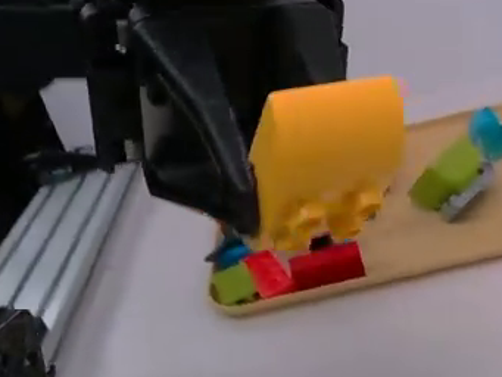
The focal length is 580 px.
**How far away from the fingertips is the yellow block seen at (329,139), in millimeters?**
Around 51 mm

